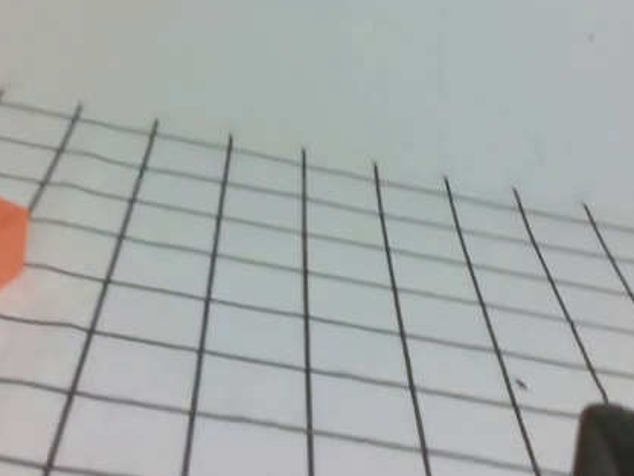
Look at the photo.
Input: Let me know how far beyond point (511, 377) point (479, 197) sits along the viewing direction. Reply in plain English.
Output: I'd say 0.154m.
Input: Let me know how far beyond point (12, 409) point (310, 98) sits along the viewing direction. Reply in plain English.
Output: I'd say 0.244m.
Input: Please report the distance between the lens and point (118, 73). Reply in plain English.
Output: 0.575m, roughly.
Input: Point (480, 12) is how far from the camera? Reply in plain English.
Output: Approximately 0.571m.
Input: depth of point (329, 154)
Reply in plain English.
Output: About 0.617m.
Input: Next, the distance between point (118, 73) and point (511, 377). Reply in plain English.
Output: About 0.302m apart.
